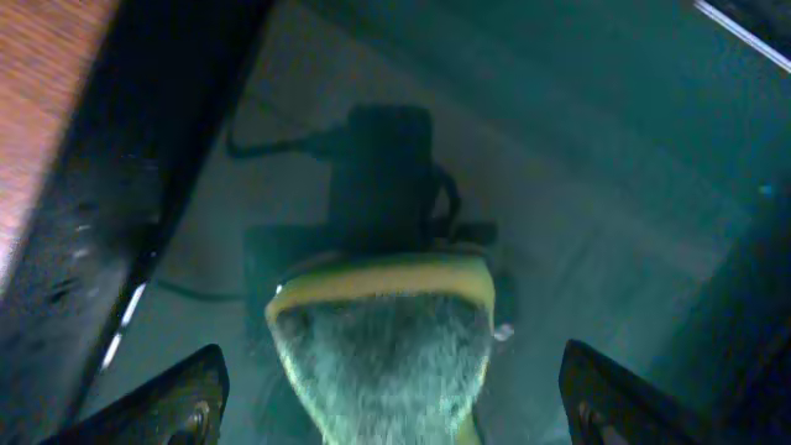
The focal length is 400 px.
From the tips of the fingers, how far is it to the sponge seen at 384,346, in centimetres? Approx. 0.5 cm.
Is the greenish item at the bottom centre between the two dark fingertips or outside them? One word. Between
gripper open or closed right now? Open
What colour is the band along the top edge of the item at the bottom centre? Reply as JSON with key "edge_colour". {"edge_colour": "yellow"}
